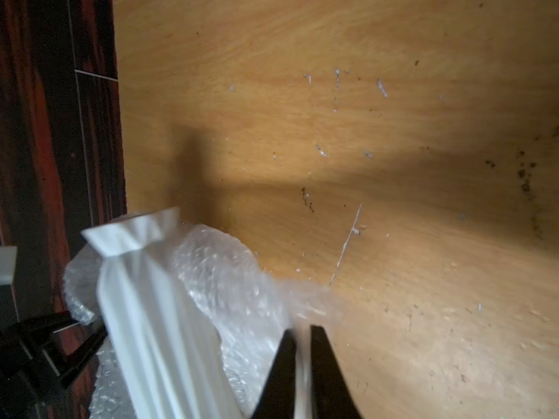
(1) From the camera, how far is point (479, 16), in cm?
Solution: 9.8 centimetres.
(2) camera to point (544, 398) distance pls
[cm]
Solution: 9.7 centimetres.
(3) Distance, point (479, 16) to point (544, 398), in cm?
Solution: 16.3 centimetres.
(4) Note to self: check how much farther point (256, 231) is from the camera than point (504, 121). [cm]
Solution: 11.8 centimetres.
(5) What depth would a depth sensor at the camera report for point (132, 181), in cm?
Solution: 41.5 centimetres.
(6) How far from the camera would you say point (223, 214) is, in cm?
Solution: 24.6 centimetres.
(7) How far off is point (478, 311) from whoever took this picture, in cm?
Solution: 11.0 centimetres.
